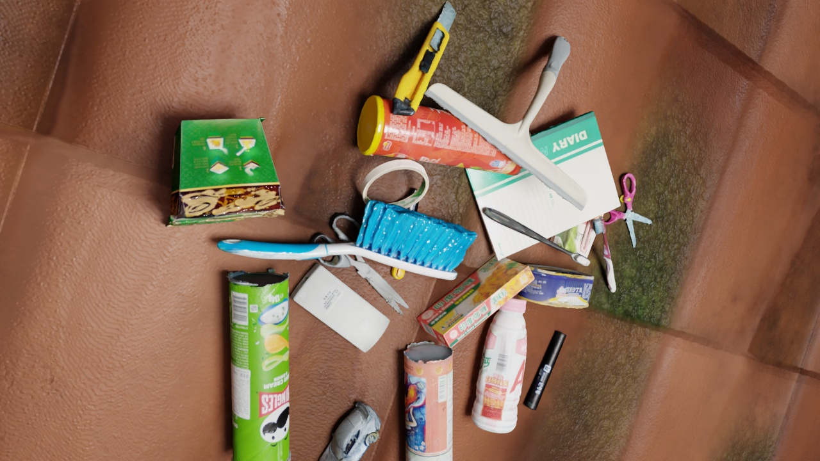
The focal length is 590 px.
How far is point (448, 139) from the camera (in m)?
0.71
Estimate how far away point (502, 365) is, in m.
0.84
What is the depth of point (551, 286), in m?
0.85
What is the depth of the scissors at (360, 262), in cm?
76.9
